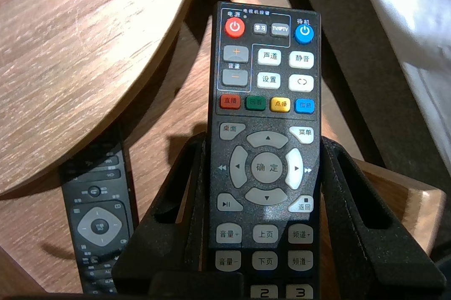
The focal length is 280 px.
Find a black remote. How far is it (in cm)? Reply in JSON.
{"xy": [266, 81], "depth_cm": 9.1}
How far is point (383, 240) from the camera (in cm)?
6.1
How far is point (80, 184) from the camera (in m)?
0.20
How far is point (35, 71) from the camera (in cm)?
11.5
